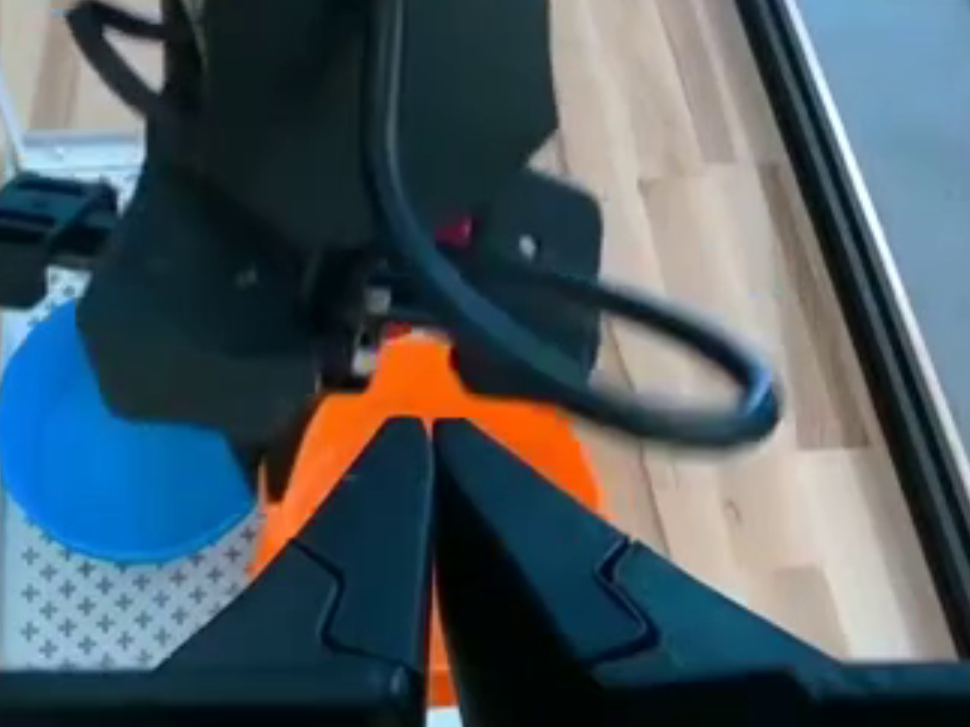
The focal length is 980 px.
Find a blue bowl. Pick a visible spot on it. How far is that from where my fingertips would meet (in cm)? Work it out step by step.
Where the fingertips would meet: pixel (453, 473), depth ~ 10.9 cm
Blue bowl: pixel (133, 491), depth ~ 42.9 cm
Forward = object depth - fingertip depth = 42.9 - 10.9 = 32.0 cm
Right of the fingertips ~ -10.9 cm
Down from the fingertips ~ 6.3 cm
Total distance = sqrt(forward**2 + right**2 + down**2) = sqrt(32.0**2 + (-10.9)**2 + 6.3**2) = 34.4 cm
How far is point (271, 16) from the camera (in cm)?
15.7
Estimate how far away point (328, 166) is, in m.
0.17
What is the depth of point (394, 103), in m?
0.16
